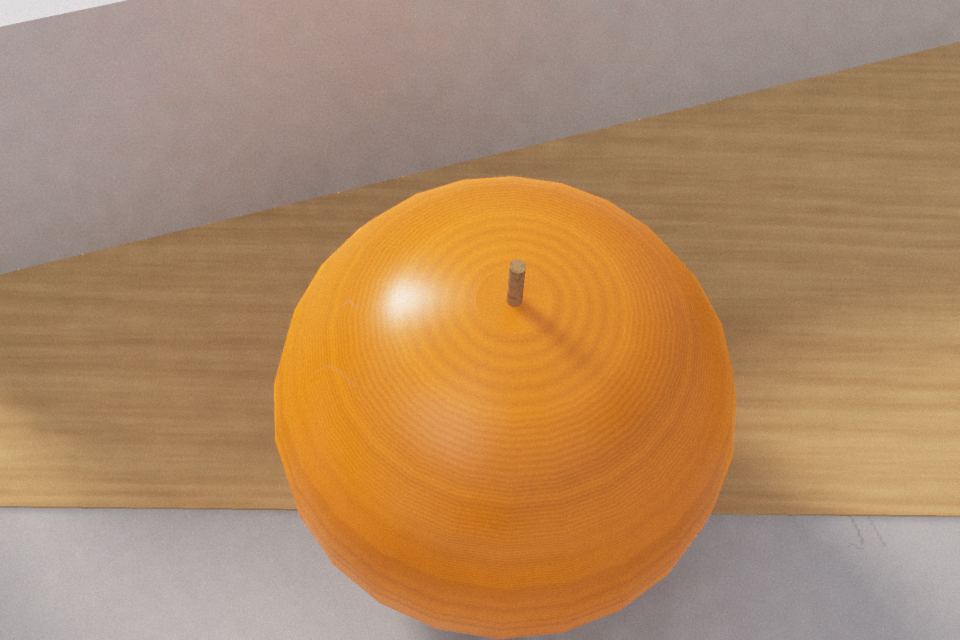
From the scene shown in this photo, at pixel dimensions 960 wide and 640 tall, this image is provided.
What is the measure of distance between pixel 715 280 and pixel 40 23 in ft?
0.51

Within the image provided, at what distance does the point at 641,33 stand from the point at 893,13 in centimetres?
7.2

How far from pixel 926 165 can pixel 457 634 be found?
0.545 feet

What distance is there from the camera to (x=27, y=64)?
0.738ft

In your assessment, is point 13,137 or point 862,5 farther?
point 862,5

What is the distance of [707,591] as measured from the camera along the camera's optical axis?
0.24m

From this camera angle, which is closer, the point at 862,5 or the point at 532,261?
the point at 532,261

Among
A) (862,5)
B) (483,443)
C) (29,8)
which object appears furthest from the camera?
(862,5)

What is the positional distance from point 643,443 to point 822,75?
0.17 m

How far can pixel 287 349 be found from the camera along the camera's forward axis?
0.676 ft

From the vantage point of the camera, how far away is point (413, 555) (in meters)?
0.19

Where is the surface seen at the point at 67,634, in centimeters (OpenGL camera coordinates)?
(-8.3, -6.3, -23.8)

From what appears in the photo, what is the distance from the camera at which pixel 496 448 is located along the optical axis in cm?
18.0

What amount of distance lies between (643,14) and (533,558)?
0.14 meters

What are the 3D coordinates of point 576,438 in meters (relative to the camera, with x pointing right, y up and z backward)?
(0.015, -0.018, -0.181)

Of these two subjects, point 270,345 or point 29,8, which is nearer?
point 29,8

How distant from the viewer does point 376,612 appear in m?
0.24

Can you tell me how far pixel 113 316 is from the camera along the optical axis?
272 millimetres

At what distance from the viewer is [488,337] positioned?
184 millimetres

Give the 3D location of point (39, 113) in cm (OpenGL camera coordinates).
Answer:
(-8.8, 4.1, -23.7)

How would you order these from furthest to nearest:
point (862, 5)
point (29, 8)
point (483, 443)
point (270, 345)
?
1. point (862, 5)
2. point (270, 345)
3. point (29, 8)
4. point (483, 443)

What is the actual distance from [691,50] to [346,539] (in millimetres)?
153

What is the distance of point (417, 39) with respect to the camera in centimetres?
25.2
